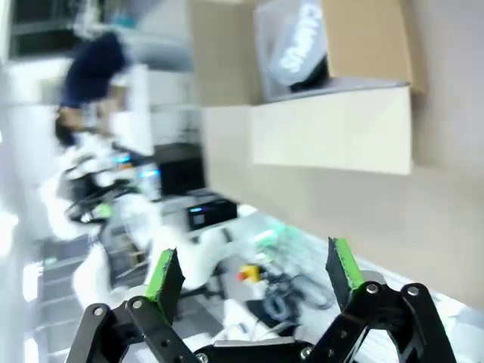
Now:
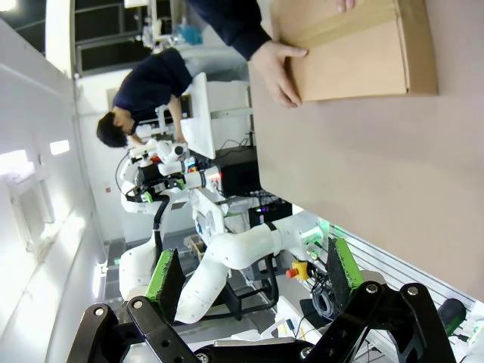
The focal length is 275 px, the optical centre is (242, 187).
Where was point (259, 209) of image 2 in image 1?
[195, 209]
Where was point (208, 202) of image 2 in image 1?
[143, 201]
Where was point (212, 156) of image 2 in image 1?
[150, 153]
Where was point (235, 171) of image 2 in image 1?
[173, 168]
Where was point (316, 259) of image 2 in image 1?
[270, 261]
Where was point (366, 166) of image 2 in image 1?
[338, 170]
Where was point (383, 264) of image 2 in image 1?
hidden
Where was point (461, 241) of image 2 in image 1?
[439, 245]
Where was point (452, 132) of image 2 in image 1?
[436, 142]
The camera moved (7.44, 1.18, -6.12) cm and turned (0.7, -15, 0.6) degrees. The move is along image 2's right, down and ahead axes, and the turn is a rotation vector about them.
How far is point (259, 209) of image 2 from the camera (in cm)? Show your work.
In image 1: (195, 209)
Lens distortion: small
Without the rotation = (195, 209) rotated by (-0.7, 15, -0.6) degrees = (268, 212)
Parallax in x = 268 - 259 = 9 px, too small to triangulate
Depth: about 233.2 cm
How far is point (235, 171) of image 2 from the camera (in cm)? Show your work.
In image 1: (173, 168)
Lens distortion: small
Without the rotation = (173, 168) rotated by (-0.7, 15, -0.6) degrees = (246, 172)
Parallax in x = 246 - 235 = 11 px
Pixels from centre = 246 - 242 = 4 px
Depth = (focal length * move right - pixels from centre * move ahead) / parallax = (275 * 7.44 - 4 * (-6.12)) / 11 = (2046 - (-24.48)) / 11 = 2070.48 / 11 = 188.2 cm
